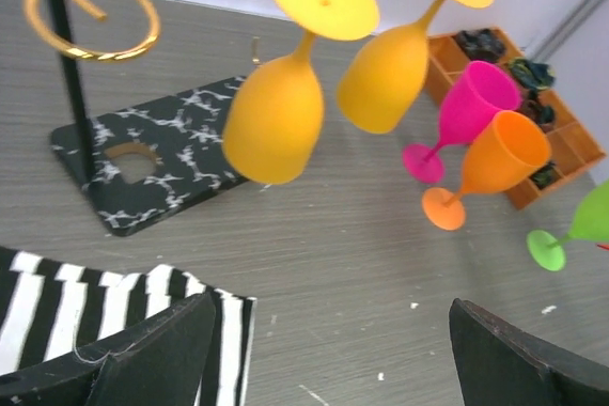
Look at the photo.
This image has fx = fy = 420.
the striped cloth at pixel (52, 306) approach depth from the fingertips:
4.8 inches
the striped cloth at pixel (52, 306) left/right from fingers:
10.1 inches left
